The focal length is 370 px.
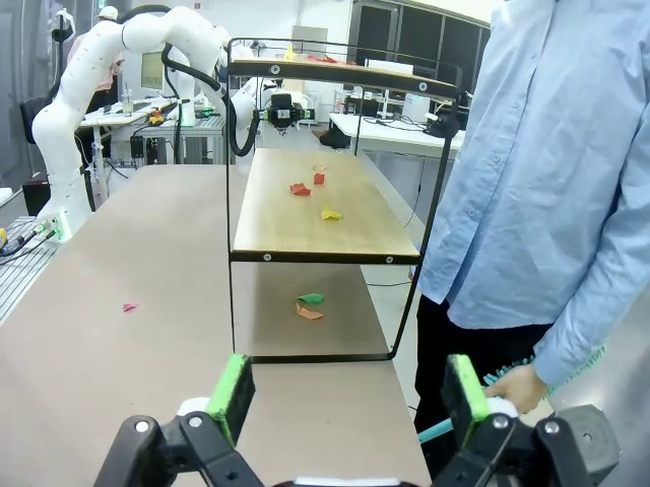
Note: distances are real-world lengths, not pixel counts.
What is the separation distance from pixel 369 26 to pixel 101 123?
311.6 cm

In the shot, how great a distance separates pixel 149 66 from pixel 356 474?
368.8 centimetres

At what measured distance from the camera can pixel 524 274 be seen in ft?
1.554

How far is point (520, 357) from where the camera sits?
0.528 metres

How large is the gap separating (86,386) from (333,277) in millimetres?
424

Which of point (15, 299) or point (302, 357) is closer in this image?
point (302, 357)

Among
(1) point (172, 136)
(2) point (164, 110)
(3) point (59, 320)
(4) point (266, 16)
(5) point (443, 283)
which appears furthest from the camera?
(4) point (266, 16)

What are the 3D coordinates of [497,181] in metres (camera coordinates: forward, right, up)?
(0.500, 0.259, 0.106)

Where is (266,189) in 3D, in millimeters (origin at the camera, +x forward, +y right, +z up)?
(516, -83, 90)

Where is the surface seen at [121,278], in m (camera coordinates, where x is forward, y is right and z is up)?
(0.553, -0.343, -0.045)

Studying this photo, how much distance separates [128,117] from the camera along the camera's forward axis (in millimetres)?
2143

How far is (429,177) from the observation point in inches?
111.54

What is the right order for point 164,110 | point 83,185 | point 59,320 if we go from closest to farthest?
point 59,320 < point 83,185 < point 164,110

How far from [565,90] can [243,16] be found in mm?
5106

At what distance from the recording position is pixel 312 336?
1.623 feet

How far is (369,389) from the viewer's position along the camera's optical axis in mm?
420

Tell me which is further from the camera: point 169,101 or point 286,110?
point 169,101

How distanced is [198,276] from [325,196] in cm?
25.4

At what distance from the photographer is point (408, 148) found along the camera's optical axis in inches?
69.36

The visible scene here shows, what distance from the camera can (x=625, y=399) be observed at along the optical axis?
3.834ft

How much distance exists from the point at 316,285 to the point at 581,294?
410 mm

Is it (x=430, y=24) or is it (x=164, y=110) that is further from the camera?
(x=430, y=24)

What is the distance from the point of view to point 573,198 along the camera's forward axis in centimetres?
40.1
